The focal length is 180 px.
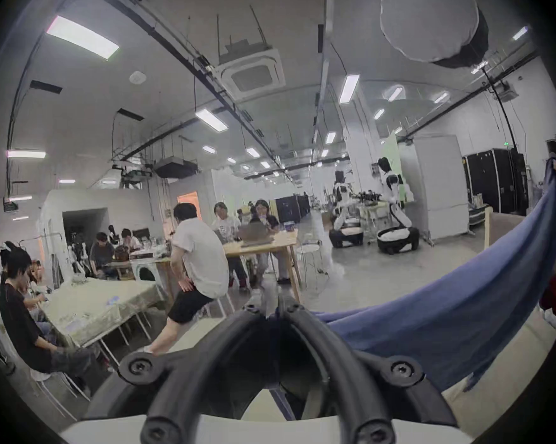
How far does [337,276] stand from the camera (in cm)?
231.1

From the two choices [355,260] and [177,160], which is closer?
[355,260]

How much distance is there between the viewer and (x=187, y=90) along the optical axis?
3.822 m

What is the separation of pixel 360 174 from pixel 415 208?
9.048 feet

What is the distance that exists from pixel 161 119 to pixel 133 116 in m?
1.061

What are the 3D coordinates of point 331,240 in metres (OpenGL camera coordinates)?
(1.086, -0.385, -3.548)

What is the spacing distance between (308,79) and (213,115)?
346.7 cm

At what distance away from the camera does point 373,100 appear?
517.6 centimetres

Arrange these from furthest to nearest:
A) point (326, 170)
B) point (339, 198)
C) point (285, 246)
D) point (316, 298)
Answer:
point (326, 170) → point (339, 198) → point (316, 298) → point (285, 246)

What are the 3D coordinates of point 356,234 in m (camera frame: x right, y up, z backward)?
(1.522, -0.241, -3.304)

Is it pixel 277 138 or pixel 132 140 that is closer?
pixel 132 140

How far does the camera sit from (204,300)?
123.6 centimetres

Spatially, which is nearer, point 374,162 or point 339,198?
point 339,198

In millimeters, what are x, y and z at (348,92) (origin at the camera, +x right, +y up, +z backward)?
(1653, 2968, -3261)

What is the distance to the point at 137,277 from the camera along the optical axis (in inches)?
78.16

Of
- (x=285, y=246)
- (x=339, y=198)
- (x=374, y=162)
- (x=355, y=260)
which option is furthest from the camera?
(x=374, y=162)

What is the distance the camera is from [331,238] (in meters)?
3.532

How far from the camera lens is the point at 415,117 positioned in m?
5.392

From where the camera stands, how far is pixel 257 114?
6.179 metres

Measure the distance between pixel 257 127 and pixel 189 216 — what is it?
6910 mm

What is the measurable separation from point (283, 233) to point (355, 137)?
4.750m

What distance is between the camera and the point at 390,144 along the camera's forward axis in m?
2.947

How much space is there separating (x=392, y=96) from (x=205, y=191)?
8.284 meters
